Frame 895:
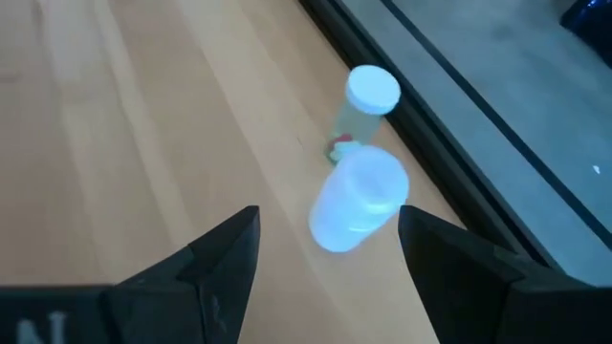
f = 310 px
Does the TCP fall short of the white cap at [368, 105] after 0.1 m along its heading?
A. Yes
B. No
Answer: B. No
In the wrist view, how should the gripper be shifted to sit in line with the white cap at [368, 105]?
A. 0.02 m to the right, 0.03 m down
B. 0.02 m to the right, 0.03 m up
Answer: B. 0.02 m to the right, 0.03 m up
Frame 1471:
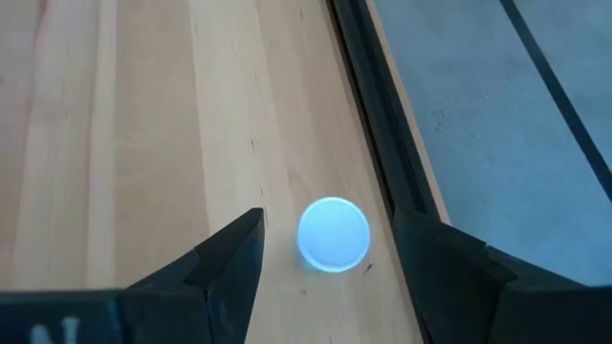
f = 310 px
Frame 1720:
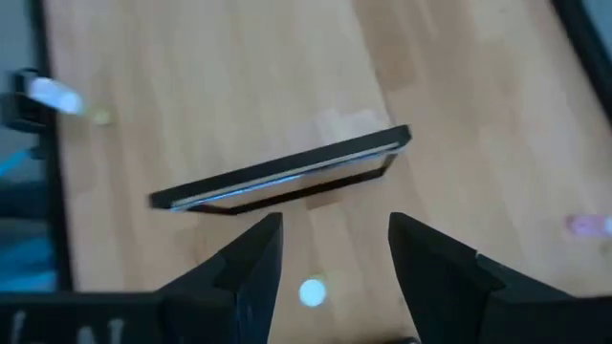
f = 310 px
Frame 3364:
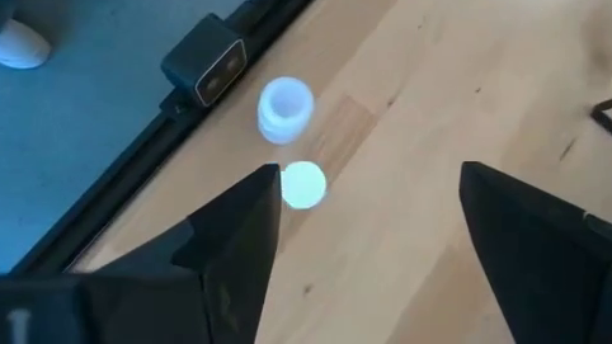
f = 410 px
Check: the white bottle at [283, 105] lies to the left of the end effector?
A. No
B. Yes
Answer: B. Yes
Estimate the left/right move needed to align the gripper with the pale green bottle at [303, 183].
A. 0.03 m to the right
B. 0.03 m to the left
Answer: B. 0.03 m to the left
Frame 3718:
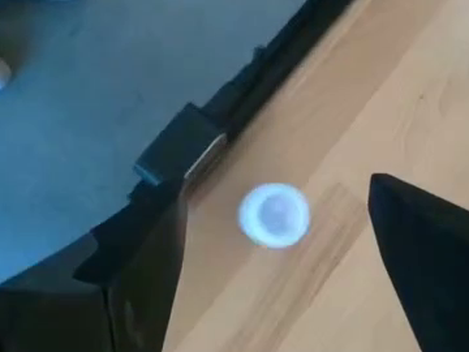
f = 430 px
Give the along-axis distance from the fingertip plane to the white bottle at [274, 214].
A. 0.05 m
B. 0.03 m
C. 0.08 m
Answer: C. 0.08 m
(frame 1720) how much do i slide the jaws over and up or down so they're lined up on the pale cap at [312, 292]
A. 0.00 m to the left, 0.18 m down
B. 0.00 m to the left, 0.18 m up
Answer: A. 0.00 m to the left, 0.18 m down
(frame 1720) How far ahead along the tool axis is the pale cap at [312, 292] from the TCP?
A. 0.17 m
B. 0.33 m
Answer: A. 0.17 m
